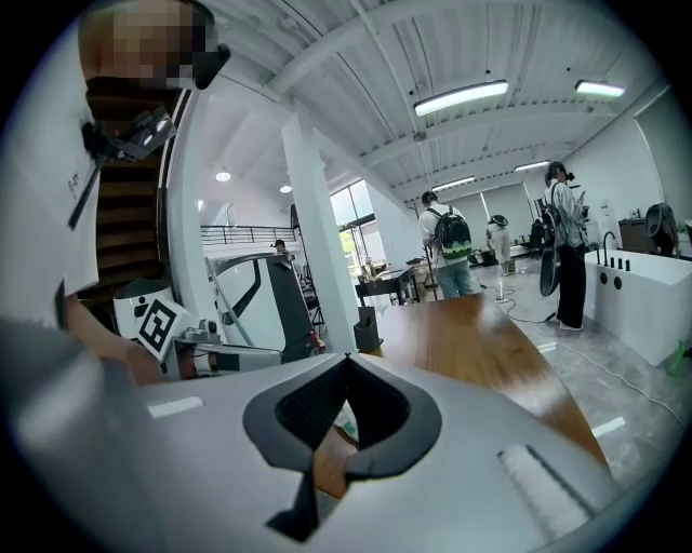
Q1. Estimate the camera's range to the surface at (250, 323). I need it in centimetres.
A1. 105 cm

Q2. Assess if the surface at (347, 135) is at a larger distance from the camera than the surface at (269, 301). Answer yes or no.
A2. yes

Q3. How far is the surface at (489, 184) from me, looking through this camera (centimetres)?
A3. 331 cm

Q4. Of the surface at (437, 163) and the surface at (384, 150), which one is farther from the camera?
A4. the surface at (437, 163)

Q5. The surface at (301, 156) is how far from the camera (centimetres)?
A5. 118 cm

Q6. I'm wondering how far the surface at (301, 156) is from the surface at (269, 301). I need it in centimetres.
A6. 123 cm

